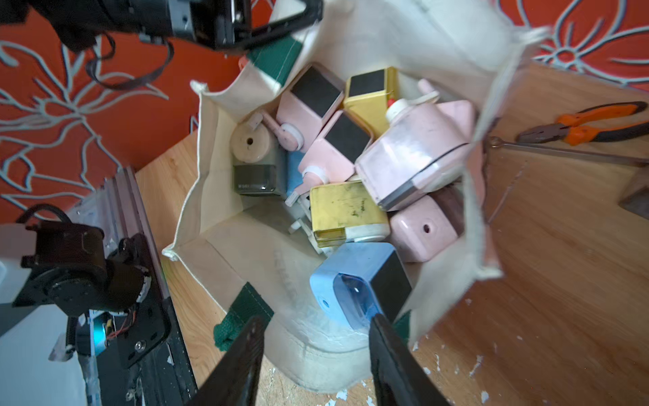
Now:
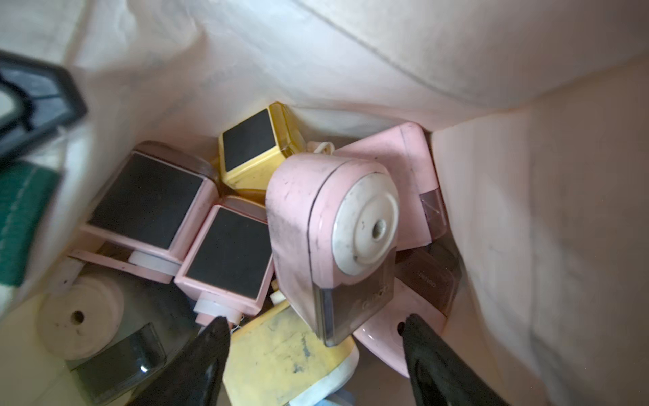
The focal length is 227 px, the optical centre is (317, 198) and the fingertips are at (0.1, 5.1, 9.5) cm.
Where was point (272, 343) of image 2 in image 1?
[344, 196]
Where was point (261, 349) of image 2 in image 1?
[337, 197]
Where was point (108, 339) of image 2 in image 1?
[258, 159]
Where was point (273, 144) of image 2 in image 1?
[382, 89]
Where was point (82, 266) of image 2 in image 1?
[262, 119]
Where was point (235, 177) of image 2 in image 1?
[352, 101]
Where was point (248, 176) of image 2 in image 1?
[360, 103]
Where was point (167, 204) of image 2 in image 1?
[321, 98]
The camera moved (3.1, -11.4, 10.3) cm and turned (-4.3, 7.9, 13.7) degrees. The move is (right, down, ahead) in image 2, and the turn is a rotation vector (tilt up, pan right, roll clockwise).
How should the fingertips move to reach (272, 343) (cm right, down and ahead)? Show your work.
In image 1: (344, 196)
Lens distortion: small
With the camera's turn undone = (344, 196) rotated by (4.3, -7.9, -13.7) degrees = (310, 177)
Shift in y = 177 − 343 = -166 px
Pixels from centre = 177 − 198 = -21 px
Depth = (focal length × move down − pixels from centre × move ahead) / shift = (227 × (-11.4) − (-21) × 10.3) / (-166) = (-2587.8 − (-216.3)) / (-166) = -2371.5 / (-166) = 14.3 cm
Right of the camera ≈ -2.9 cm
Down from the camera ≈ 8.5 cm
Offset = (right, down, depth) − fingertips = (-2.9, 8.5, 14.3) − (0.1, 5.1, 9.5) = (-3.0, 3.4, 4.8) cm
Would the fingertips close on that exact spot? no
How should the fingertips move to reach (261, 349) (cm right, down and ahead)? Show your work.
In image 1: (337, 197)
Lens distortion: small
With the camera's turn undone = (337, 197) rotated by (4.3, -7.9, -13.7) degrees = (303, 179)
Shift in y = 179 − 349 = -170 px
Pixels from centre = 179 − 198 = -19 px
Depth = (focal length × move down − pixels from centre × move ahead) / shift = (227 × (-11.4) − (-19) × 10.3) / (-170) = (-2587.8 − (-195.7)) / (-170) = -2392.1 / (-170) = 14.1 cm
Right of the camera ≈ -3.5 cm
Down from the camera ≈ 8.8 cm
Offset = (right, down, depth) − fingertips = (-3.5, 8.8, 14.1) − (0.1, 5.1, 9.5) = (-3.6, 3.7, 4.6) cm
Would the fingertips close on that exact spot? no
